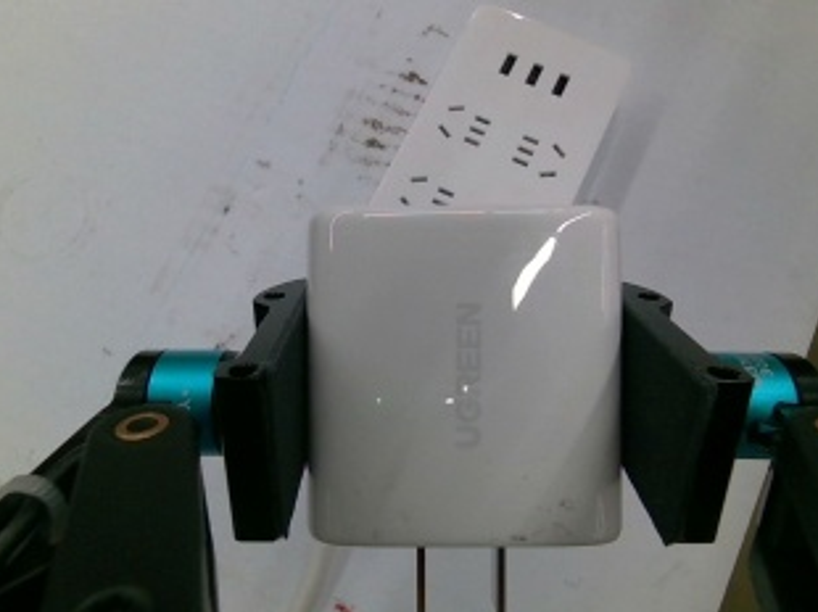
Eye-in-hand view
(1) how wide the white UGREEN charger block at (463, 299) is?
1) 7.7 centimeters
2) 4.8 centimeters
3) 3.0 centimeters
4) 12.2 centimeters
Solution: 2) 4.8 centimeters
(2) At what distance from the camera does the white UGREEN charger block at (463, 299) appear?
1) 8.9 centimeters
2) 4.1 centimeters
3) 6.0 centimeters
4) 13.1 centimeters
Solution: 1) 8.9 centimeters
